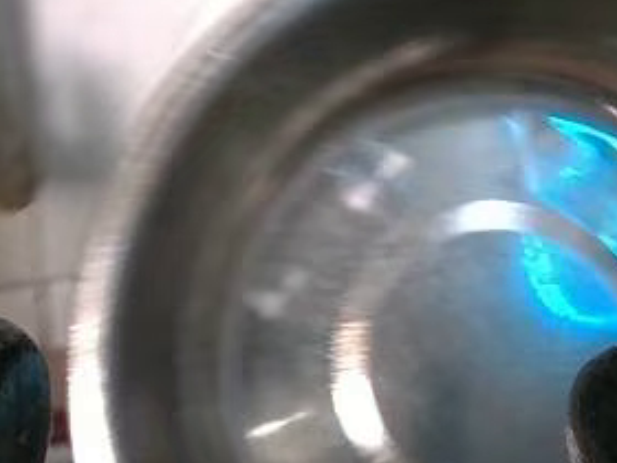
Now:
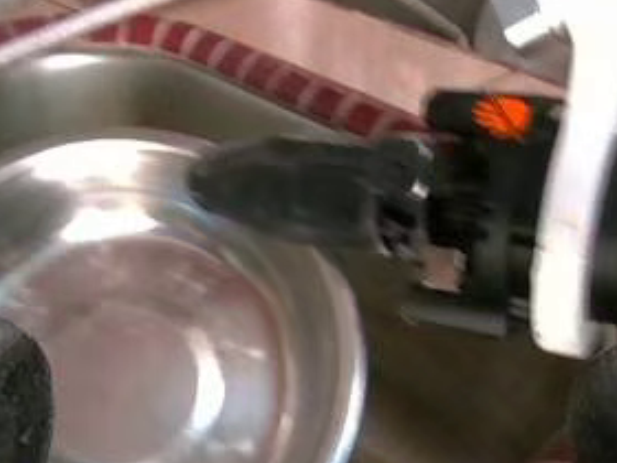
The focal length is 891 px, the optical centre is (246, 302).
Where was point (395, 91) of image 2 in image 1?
out of view
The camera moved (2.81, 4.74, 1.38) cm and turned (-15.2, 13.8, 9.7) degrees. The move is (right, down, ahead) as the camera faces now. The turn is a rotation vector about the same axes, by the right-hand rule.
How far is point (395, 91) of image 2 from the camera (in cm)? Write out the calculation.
Match in image 1: out of view, so can't triangulate
Depth by eye ≈ 35.4 cm
